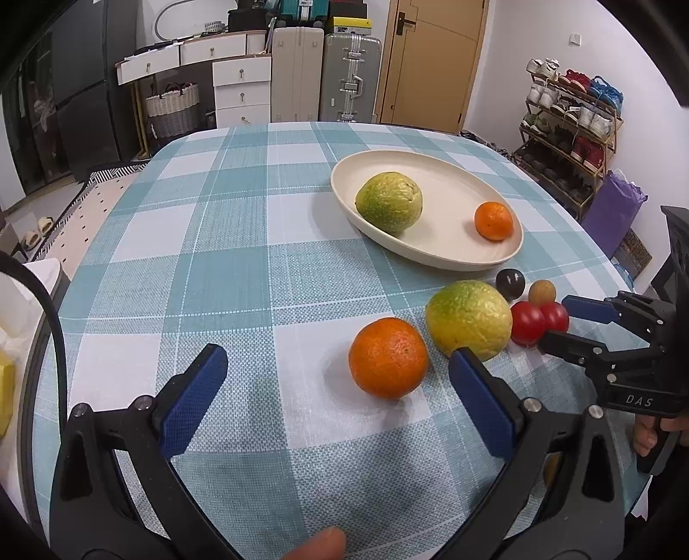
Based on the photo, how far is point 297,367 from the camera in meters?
0.14

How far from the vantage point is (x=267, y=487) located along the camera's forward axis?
3.51 inches

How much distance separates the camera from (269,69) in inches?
45.06

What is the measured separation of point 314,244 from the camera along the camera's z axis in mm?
206

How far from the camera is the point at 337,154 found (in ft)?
1.11

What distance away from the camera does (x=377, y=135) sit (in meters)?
0.41

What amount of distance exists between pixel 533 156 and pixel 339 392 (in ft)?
6.38

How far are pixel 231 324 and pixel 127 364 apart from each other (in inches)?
3.04

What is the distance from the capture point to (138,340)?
130mm

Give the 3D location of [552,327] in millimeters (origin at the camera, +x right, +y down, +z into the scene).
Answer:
(155, 42, 140)

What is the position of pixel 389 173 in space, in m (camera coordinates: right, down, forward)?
(0.040, -0.074, 0.194)

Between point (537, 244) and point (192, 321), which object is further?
point (537, 244)

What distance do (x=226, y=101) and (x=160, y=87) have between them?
2.325 ft

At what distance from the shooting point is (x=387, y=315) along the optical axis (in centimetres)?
16.6

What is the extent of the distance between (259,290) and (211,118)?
165.4 centimetres

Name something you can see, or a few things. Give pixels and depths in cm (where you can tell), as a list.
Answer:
- shoe rack [569,129]
- teal-and-white checked tablecloth [224,267]: 18.0 cm
- wicker basket [172,110]: 110.7 cm

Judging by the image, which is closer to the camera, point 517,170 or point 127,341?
point 127,341

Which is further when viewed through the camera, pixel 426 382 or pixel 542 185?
pixel 542 185
